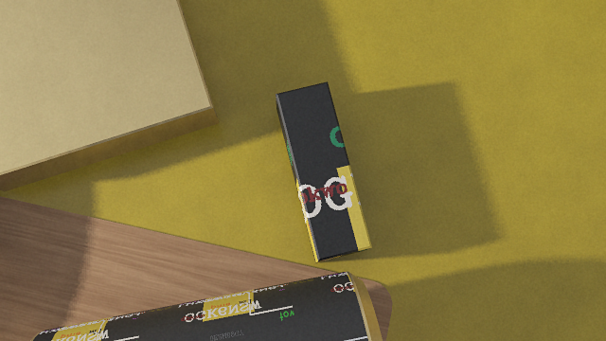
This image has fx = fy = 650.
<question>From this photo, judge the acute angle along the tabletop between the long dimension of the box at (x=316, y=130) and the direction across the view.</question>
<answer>76 deg</answer>
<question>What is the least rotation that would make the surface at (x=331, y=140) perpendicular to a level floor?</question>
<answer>90 deg</answer>
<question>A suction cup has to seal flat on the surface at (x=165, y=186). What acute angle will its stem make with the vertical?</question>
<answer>0 deg</answer>
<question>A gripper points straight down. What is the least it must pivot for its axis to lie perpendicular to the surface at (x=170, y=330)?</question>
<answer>50 deg</answer>
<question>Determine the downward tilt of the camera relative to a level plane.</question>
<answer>80 deg</answer>
